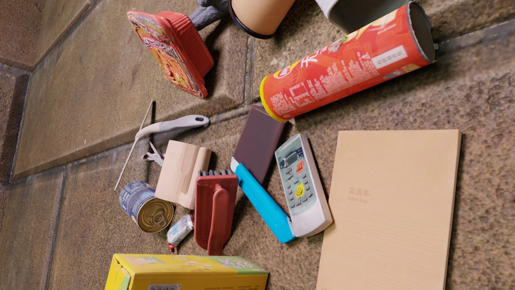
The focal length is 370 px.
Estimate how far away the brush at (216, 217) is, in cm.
57.0
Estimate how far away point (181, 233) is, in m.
0.676
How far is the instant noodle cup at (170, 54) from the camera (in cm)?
72.6
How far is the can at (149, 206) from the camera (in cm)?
76.0
